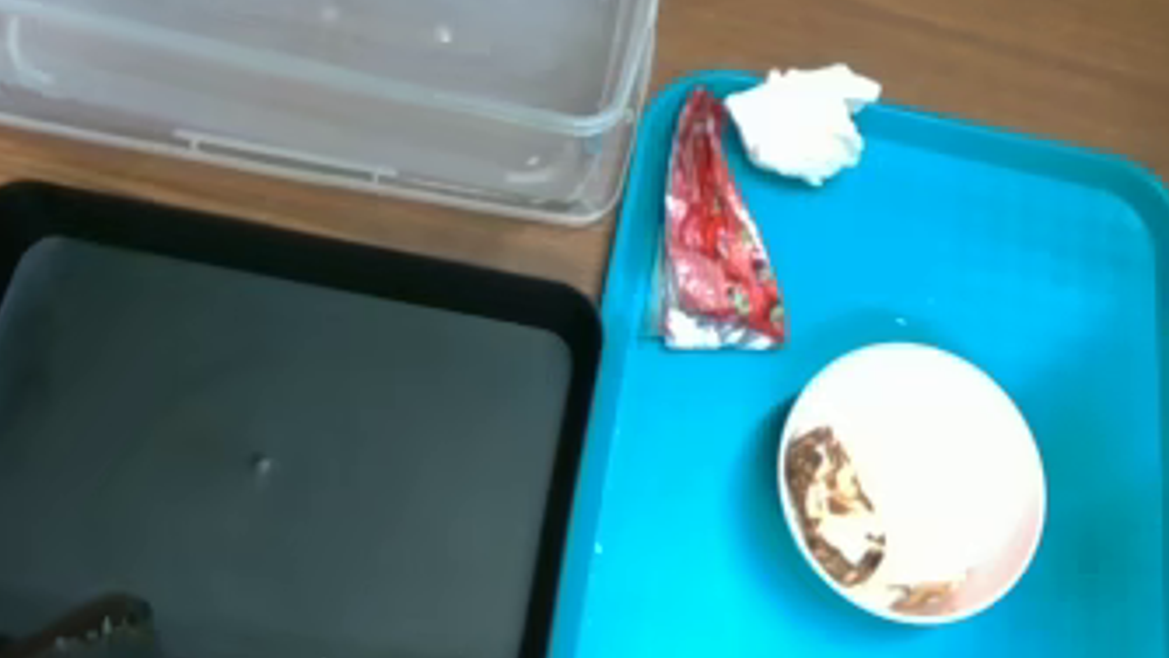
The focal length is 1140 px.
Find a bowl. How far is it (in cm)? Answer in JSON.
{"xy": [911, 484], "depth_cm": 51.7}
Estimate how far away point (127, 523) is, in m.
0.46
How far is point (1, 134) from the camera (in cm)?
51.3
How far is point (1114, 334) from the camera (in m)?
0.59
